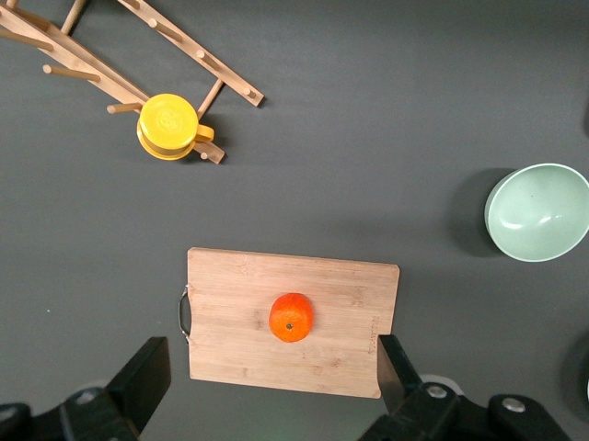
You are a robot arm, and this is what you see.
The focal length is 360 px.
### Listing the yellow cup and the orange seen at (291, 312) by position from left to right, someone accidentally reversed the order. Which ended up first, the orange seen at (291, 312) or the yellow cup?
the orange

### If this photo were flipped top-to-bottom, would the yellow cup appear to the right or left of the orange seen at (291, 312)?
left

### Pushing a blind up over this picture from the bottom, which disappears first: the yellow cup or the orange seen at (291, 312)?
the orange

